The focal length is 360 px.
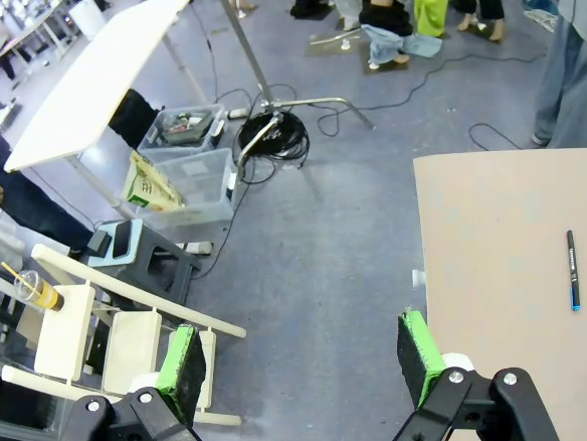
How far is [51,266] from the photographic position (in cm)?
94.8

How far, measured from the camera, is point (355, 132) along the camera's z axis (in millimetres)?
1902

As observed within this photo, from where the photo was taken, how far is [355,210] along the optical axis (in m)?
1.66

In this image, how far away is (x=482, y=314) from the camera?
460mm

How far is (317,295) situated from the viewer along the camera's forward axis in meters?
1.50

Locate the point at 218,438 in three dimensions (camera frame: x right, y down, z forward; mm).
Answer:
(-304, 897, 1295)

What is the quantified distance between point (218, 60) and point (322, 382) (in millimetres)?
2523

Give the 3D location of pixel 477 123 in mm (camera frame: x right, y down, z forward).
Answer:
(976, -515, 1714)

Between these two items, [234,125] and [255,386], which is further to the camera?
[234,125]

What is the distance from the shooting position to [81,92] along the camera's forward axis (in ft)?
4.22

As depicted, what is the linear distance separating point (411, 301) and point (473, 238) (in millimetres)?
918

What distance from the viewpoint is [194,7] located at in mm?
3664

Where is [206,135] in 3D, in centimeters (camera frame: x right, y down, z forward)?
(-49.8, -49.1, 202.2)

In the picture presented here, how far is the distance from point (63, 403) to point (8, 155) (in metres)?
1.27

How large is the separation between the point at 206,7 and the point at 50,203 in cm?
307.9

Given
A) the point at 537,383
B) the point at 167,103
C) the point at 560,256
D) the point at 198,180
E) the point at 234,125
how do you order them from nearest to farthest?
the point at 537,383, the point at 560,256, the point at 198,180, the point at 234,125, the point at 167,103

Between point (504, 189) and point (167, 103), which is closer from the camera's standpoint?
point (504, 189)

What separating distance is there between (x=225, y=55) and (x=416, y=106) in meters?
1.69

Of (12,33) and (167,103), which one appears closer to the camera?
(167,103)

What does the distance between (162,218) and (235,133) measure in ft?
2.33

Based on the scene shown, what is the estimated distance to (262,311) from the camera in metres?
1.53

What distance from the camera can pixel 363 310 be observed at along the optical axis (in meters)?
1.41

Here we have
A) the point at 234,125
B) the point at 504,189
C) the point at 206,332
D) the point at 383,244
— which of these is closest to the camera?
the point at 504,189
